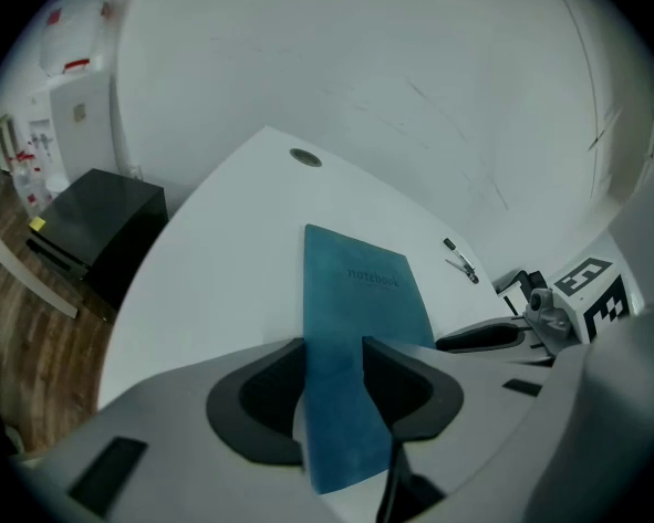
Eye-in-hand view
Operator: Which is at less depth: the spot at pixel <376, 219> or the spot at pixel <297, 258>?
Robot: the spot at pixel <297, 258>
Operator: Given 9.1 inches, is the spot at pixel <365, 279> nearer the camera than that? Return a boolean.
Robot: true
Operator: Quick one: the spot at pixel <464, 244> or the spot at pixel <225, 366>, which is farther out from the camera?
Robot: the spot at pixel <464, 244>
Operator: Tell me the distance from the viewpoint to the spot at pixel <300, 284>. Round it.
Robot: 6 inches
Operator: From this vantage point, how far off is the spot at pixel <279, 389>? Round it.
Robot: 3 inches
Operator: So how far is the spot at pixel <297, 258> from the spot at pixel <300, 284>? Round it.
Robot: 1 inch
